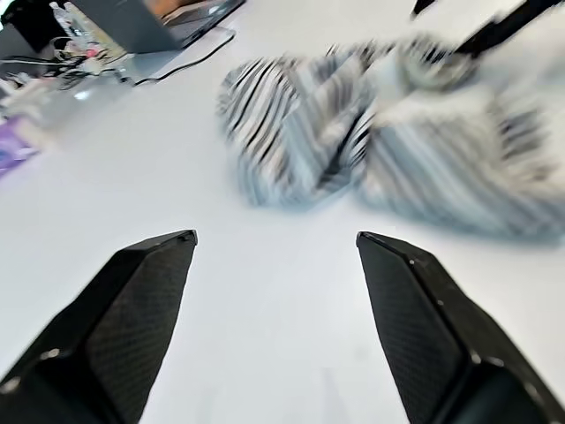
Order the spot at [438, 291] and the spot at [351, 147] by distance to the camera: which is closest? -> spot at [438, 291]
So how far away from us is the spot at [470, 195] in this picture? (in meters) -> 0.173
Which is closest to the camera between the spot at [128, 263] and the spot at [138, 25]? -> spot at [128, 263]
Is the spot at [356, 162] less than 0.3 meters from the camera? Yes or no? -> yes
